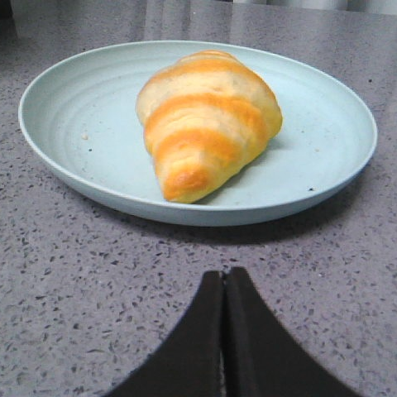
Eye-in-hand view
nearer of the pale green plate near x=326, y=157 and the bread near x=208, y=120:
The bread.
width across the bread near x=208, y=120:
3.0 in.
